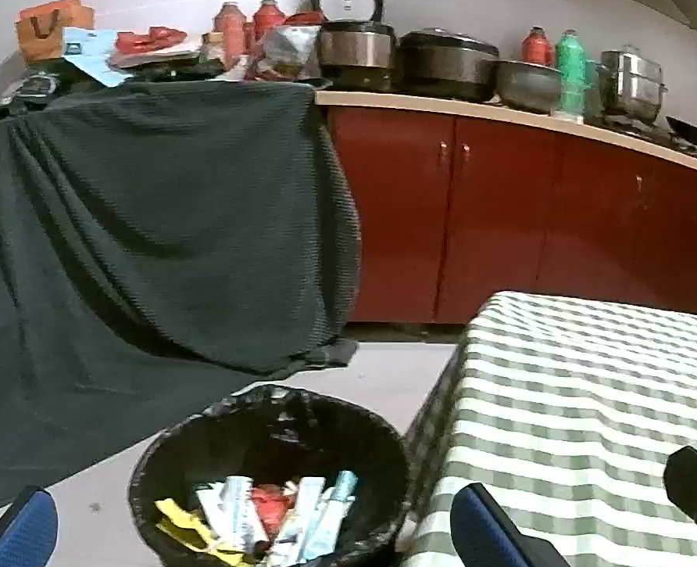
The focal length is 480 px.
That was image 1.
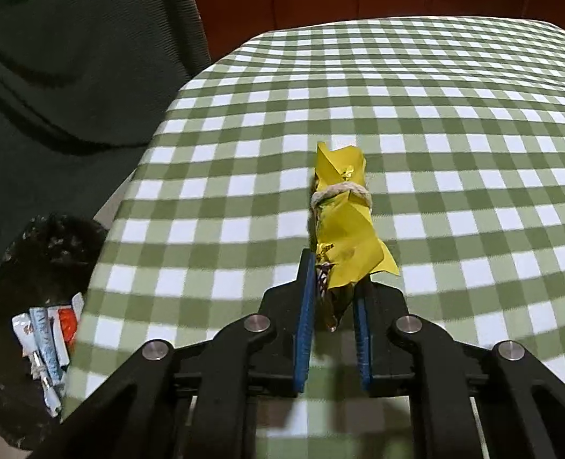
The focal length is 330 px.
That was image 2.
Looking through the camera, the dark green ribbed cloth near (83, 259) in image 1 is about 4 feet away.
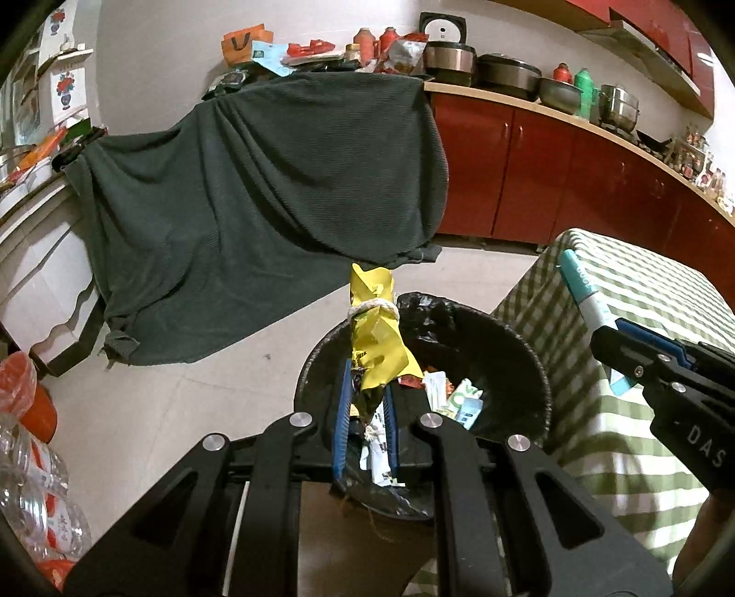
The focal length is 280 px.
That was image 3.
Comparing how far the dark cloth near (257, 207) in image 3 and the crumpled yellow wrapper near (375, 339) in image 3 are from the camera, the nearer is the crumpled yellow wrapper.
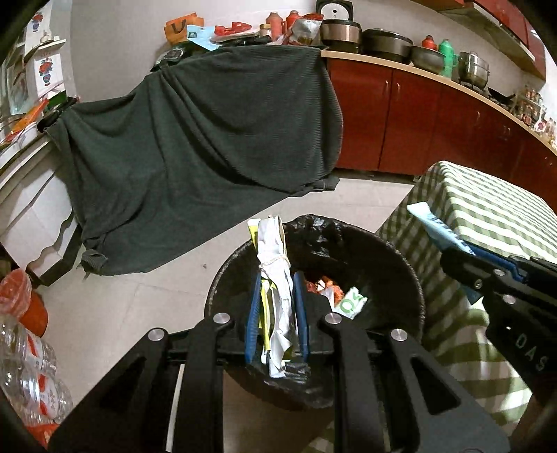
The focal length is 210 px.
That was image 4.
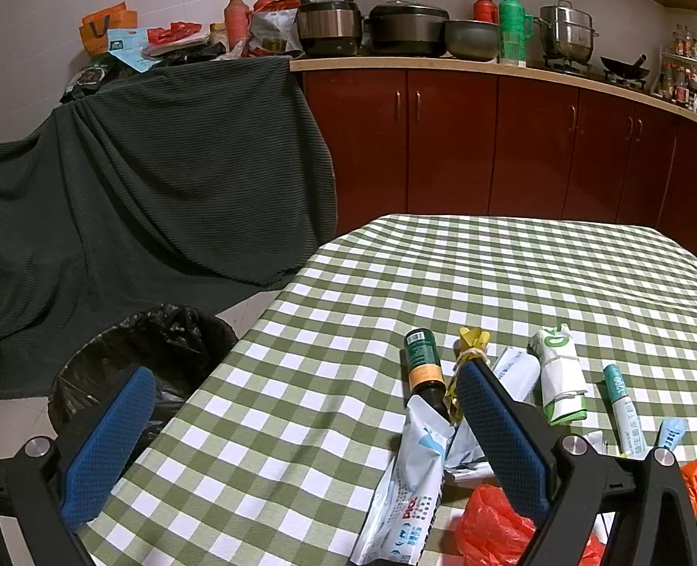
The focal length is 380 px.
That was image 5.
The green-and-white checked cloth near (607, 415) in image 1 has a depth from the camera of 1 foot.
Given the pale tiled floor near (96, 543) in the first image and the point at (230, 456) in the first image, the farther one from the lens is the pale tiled floor near (96, 543) in the first image.
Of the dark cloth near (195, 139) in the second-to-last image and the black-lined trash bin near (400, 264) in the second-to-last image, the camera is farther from the dark cloth.
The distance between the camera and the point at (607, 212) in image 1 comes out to 5 feet.
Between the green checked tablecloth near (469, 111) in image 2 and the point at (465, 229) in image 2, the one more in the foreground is the point at (465, 229) in image 2.
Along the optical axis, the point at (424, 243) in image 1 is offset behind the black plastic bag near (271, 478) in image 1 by 3 feet.
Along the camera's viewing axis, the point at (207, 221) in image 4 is 3 feet out.
